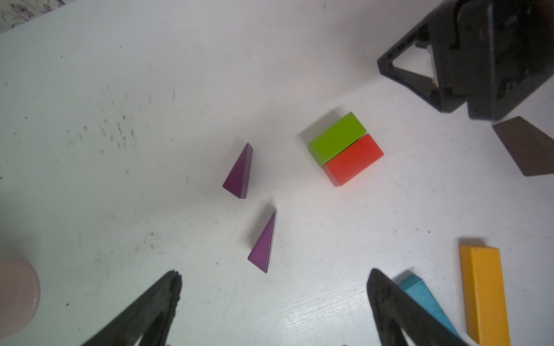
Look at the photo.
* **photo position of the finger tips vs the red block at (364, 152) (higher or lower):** lower
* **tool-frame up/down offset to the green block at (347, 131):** 0.024 meters up
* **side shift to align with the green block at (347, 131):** 0.085 meters right
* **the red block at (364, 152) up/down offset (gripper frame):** 0.007 meters up
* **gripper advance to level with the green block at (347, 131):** 0.156 meters
